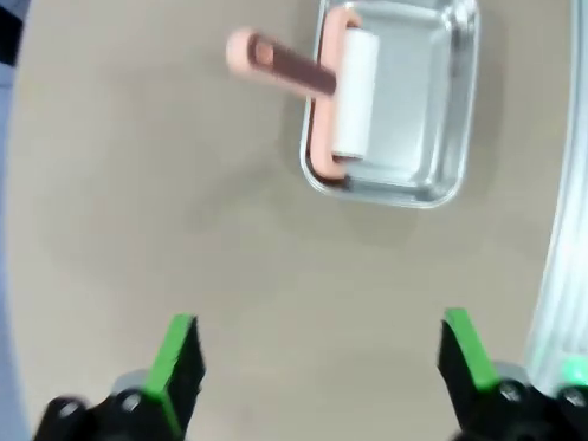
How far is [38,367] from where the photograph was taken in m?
0.46

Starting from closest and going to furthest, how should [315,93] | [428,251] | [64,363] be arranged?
[315,93]
[428,251]
[64,363]

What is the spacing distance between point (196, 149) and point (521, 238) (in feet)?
1.04

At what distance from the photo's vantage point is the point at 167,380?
105 mm

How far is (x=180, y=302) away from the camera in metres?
0.42

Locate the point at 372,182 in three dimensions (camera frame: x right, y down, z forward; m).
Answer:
(0.068, -0.033, 0.369)

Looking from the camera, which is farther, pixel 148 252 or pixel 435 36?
pixel 148 252

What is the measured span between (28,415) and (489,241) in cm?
61.7

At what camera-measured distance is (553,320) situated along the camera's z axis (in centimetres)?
51.8

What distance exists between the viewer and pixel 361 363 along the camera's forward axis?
40.4 centimetres

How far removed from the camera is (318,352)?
408 millimetres

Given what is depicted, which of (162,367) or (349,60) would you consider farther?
(349,60)

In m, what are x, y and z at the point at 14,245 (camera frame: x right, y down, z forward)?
(-0.330, 0.032, 0.434)

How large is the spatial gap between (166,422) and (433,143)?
334mm

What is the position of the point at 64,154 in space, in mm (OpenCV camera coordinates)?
(-244, -68, 409)

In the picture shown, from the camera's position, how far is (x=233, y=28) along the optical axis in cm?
37.2

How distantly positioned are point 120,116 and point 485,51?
0.36m

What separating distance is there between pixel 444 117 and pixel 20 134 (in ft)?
1.47

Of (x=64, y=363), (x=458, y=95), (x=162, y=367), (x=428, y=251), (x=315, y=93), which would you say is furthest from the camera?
(x=64, y=363)

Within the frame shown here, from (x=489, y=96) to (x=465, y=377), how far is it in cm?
32.2

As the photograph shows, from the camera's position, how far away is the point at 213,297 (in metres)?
0.41

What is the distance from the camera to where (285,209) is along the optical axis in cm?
39.0

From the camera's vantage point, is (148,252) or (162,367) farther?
(148,252)
